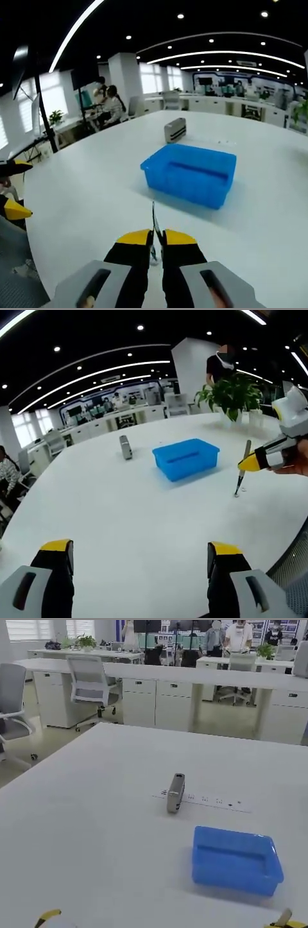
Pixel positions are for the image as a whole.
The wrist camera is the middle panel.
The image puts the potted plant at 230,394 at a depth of 52 cm.
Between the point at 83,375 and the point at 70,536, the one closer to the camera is the point at 70,536.
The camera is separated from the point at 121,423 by 461 cm.
